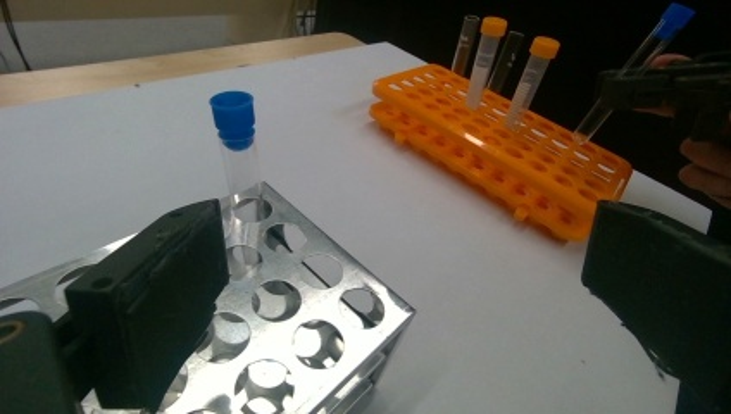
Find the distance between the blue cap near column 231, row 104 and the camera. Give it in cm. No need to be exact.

14 cm

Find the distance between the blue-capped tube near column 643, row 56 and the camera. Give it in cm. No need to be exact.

29 cm

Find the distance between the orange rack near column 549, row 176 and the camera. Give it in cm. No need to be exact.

31 cm

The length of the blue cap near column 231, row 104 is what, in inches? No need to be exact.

1 in

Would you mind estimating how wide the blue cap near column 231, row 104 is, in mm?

15 mm

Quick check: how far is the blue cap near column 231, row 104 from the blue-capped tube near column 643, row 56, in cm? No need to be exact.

32 cm

